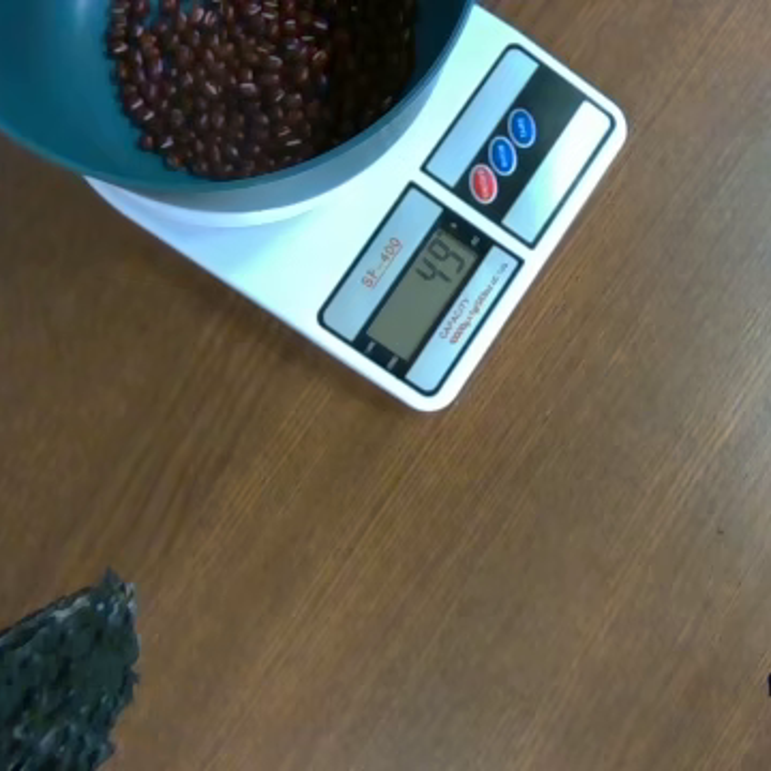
Input: How much does the wrist need to advance for the fingertips to be even with the scale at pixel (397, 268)?
(A) 7.8 in
(B) 17.9 in
(C) 11.8 in
Output: A
Input: In which lateral direction, left or right, does the scale sit relative to the gripper?
(A) right
(B) left
Output: B
Input: How far are the pincers' tips from the display?
(A) 8.0 in
(B) 14.2 in
Output: A
